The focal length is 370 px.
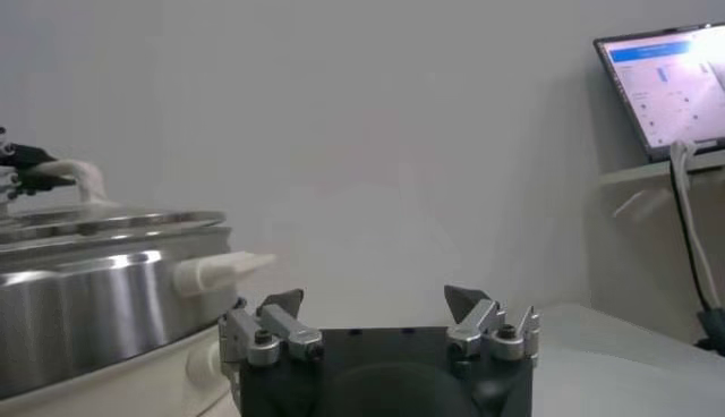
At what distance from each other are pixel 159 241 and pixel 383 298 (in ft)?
1.507

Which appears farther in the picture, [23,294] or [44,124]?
[44,124]

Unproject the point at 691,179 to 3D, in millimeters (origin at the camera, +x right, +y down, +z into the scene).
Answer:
(456, -50, 516)

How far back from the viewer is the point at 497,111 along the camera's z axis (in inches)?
26.04

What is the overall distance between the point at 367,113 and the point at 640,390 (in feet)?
1.716

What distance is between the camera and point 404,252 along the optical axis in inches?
25.77

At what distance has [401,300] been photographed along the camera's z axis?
65.3cm

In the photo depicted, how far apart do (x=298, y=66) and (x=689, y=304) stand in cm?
80.9

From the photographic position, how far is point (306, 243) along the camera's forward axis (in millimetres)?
653

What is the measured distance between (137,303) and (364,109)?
507 millimetres

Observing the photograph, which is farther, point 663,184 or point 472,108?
point 472,108

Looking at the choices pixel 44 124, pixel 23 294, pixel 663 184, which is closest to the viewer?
pixel 23 294

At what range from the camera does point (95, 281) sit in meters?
0.212

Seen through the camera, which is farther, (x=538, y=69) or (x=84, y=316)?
(x=538, y=69)

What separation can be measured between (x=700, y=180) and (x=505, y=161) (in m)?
0.266

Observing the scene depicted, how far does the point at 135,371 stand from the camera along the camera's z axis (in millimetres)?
219

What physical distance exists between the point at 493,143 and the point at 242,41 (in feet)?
1.562

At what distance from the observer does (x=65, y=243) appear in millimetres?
203

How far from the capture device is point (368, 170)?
0.656 meters

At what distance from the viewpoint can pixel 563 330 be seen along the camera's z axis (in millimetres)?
509

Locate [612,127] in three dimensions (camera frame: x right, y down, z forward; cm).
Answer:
(44.8, -15.9, 67.0)

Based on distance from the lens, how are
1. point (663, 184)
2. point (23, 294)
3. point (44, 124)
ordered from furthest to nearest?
point (44, 124)
point (663, 184)
point (23, 294)

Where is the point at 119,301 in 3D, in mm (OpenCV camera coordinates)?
(-145, 51, 219)
